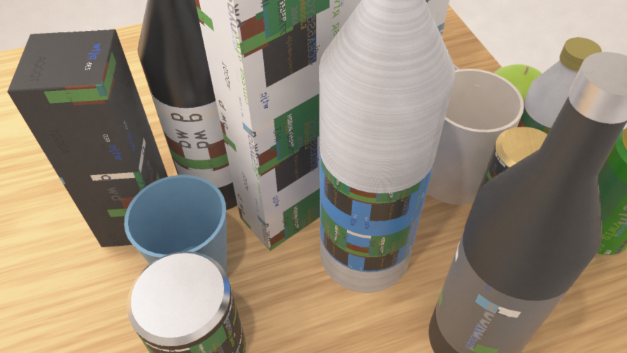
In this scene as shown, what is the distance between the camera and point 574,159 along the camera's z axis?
0.884 ft

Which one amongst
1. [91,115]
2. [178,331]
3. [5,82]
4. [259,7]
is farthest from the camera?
[5,82]

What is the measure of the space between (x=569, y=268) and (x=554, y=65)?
0.24 metres

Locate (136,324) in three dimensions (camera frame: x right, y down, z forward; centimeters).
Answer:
(-12.3, 10.3, 37.5)

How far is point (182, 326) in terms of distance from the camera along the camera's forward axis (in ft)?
1.22

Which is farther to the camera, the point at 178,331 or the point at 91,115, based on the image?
the point at 91,115

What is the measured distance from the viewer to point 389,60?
312 mm

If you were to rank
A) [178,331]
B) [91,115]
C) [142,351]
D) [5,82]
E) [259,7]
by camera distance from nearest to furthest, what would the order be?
1. [259,7]
2. [178,331]
3. [91,115]
4. [142,351]
5. [5,82]

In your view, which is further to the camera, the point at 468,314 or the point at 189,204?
the point at 189,204

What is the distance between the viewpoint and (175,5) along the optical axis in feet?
1.30

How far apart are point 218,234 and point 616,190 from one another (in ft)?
1.11

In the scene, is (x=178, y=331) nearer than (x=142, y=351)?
Yes

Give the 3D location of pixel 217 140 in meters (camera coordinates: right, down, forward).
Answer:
(-0.087, -0.032, 0.487)

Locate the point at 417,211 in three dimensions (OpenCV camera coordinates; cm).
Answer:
(8.2, 2.7, 42.9)

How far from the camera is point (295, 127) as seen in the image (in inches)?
17.06

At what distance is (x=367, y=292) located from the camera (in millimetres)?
505

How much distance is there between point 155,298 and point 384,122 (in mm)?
204

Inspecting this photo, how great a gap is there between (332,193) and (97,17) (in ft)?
6.46

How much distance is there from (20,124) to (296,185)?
1.244 ft

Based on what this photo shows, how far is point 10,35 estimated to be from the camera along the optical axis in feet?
6.61

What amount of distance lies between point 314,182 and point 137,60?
357 mm

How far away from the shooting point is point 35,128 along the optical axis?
407 millimetres

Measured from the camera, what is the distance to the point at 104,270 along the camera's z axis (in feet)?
1.72
